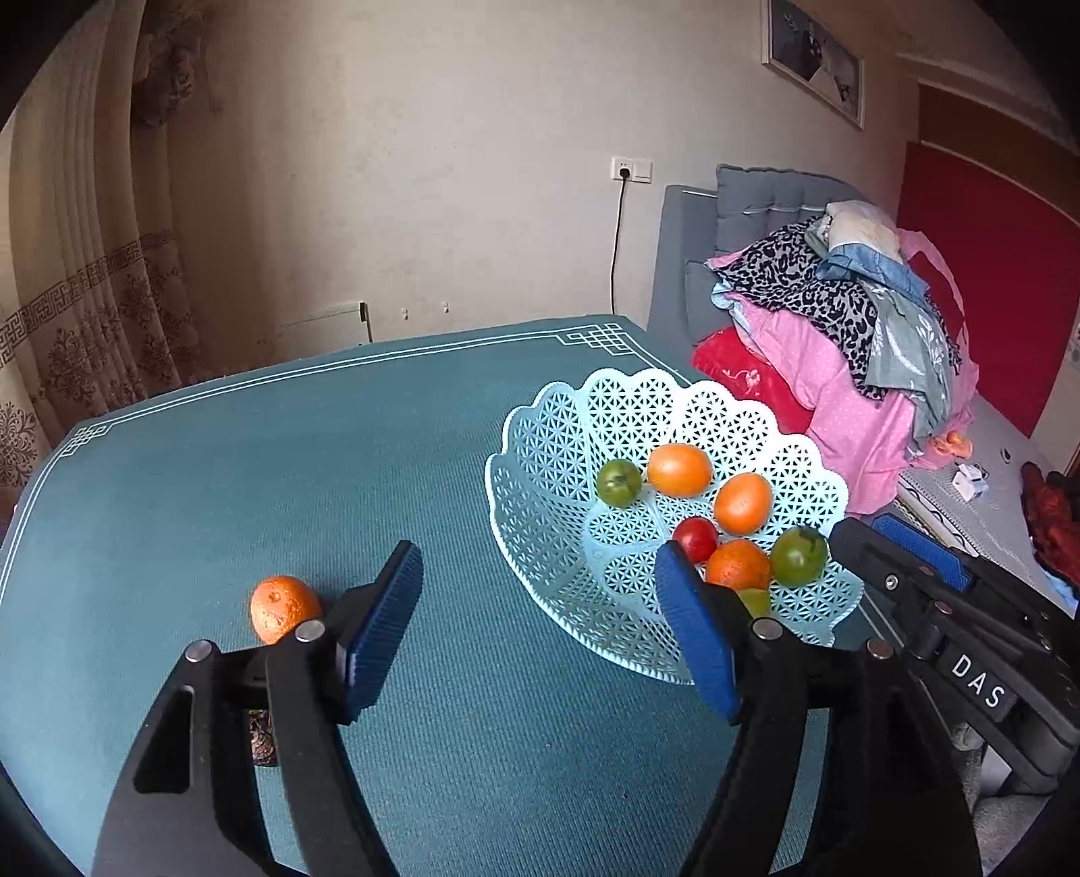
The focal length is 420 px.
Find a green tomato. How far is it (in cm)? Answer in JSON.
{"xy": [620, 479], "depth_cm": 24.1}
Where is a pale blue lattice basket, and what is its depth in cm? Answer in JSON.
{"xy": [582, 555], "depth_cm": 22.9}
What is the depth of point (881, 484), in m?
0.843
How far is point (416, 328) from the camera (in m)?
1.353
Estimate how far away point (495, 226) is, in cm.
123.5
